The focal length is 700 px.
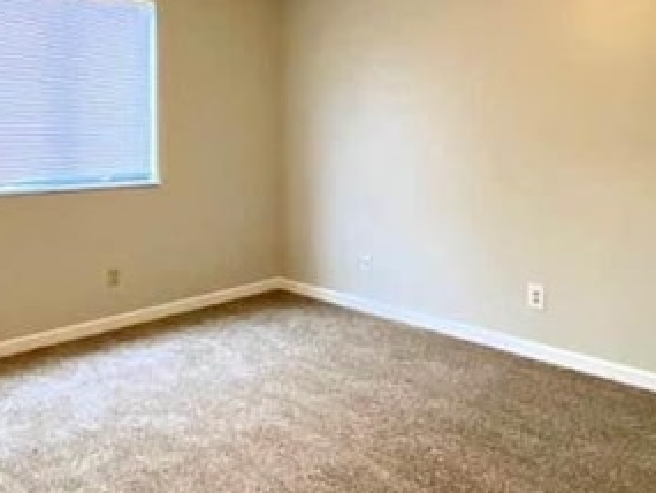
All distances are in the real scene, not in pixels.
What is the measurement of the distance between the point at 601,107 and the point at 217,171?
8.12 feet

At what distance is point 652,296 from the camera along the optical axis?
3.30 metres

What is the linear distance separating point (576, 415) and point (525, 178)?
1.24 m

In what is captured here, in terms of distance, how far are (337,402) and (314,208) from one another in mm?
1967

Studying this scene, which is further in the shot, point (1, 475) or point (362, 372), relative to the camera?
point (362, 372)

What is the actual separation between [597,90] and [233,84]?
7.84 feet

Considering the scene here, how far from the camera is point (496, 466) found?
8.58ft

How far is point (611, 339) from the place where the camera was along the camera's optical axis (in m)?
3.48

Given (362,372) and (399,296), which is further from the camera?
(399,296)

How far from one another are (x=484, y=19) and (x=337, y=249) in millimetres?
1841

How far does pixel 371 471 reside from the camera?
258 cm

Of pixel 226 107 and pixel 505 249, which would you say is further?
pixel 226 107

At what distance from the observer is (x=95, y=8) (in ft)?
12.9

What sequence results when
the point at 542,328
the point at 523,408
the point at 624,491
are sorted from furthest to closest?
the point at 542,328, the point at 523,408, the point at 624,491

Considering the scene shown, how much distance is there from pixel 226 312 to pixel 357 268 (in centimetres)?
89

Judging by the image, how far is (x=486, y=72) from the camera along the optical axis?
3.75 meters

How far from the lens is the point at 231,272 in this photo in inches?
192

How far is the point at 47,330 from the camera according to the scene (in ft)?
12.9

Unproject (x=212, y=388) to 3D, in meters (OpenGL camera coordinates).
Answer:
(-0.52, -0.63, -3.32)

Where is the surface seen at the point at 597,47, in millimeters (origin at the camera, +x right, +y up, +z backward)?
(1316, 973, -3292)

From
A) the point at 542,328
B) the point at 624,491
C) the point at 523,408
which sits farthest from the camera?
the point at 542,328

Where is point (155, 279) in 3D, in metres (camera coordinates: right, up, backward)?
(-1.07, -0.19, -4.42)

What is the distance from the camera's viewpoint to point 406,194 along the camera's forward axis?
4.29 metres
